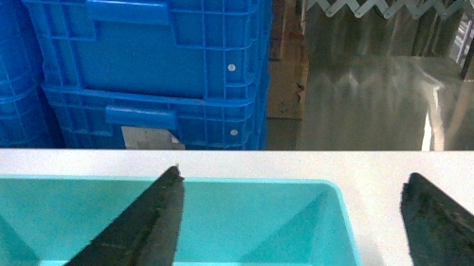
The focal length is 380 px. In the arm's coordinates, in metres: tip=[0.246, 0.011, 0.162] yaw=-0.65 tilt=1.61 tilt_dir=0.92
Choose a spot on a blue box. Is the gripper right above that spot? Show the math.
Blue box: pixel (261, 238)
Going straight down, the gripper lands: below the picture
Offset right in the picture ≈ -0.002 m
Offset up in the picture ≈ 0.169 m
Picture right, in the arm's axes = (cos(yaw), sin(yaw)) = (cos(-0.65), sin(-0.65)) = (0.796, -0.605)
Picture up, in the arm's axes = (-sin(yaw), cos(yaw)) = (0.605, 0.796)
Move = offset right × picture right + offset up × picture up = -0.002 × (0.796, -0.605) + 0.169 × (0.605, 0.796) = (0.101, 0.136) m
New position = tip + move = (0.246, 0.011) + (0.101, 0.136) = (0.347, 0.147) m
Length of the move = √(0.101² + 0.136²) = 0.169 m
Lined up (within 0.02 m)? 0.169 ≥ 0.02, so no
